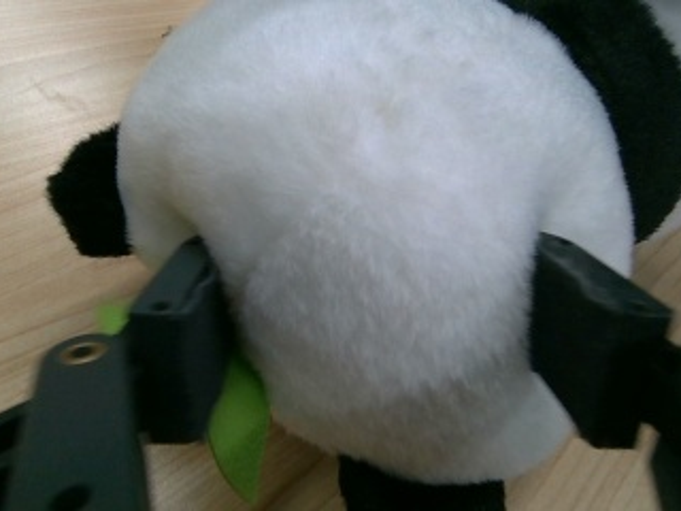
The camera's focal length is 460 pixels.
Q: In three-dimensional space, how far apart are the green leaf at (241, 426) and the point at (373, 424)?
A: approximately 2.6 cm
Q: How far is the point at (390, 341) from me, looking through this camera?
A: approximately 8.4 cm
Q: How far are the point at (390, 341) and the point at (528, 122) from each other?
A: approximately 5.3 cm
Q: Roughly how far is the point at (256, 435) from the point at (501, 203) in the actual scene?
A: approximately 6.3 cm
Q: Is the green leaf at (241, 426) less than 20 cm from the camera?
A: yes
